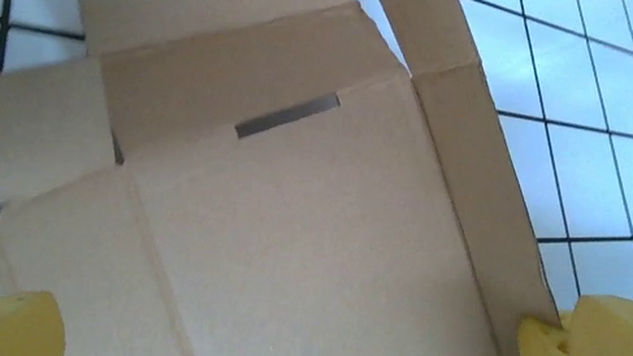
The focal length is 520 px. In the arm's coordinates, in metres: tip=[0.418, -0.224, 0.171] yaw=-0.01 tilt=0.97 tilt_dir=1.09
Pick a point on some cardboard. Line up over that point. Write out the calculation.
Cardboard: at (303, 259)
Where the gripper would land: (106, 322)
Gap right in the picture ~ 0.097 m
Gap up in the picture ~ 0.033 m
Picture right, in the arm's axes = (cos(yaw), sin(yaw)) = (cos(-0.01), sin(-0.01)) = (1.000, -0.010)
Picture up, in the arm's axes = (-sin(yaw), cos(yaw)) = (0.010, 1.000)
Move = gap right * picture right + gap up * picture up = 0.097 * (1.000, -0.010) + 0.033 * (0.010, 1.000) = (0.097, 0.032) m
Goal = tip + move = (0.418, -0.224) + (0.097, 0.032) = (0.515, -0.192) m
Length of the move = sqrt(0.097**2 + 0.032**2) = 0.102 m
Lined up already (within 0.02 m)? 0.102 >= 0.02, so no
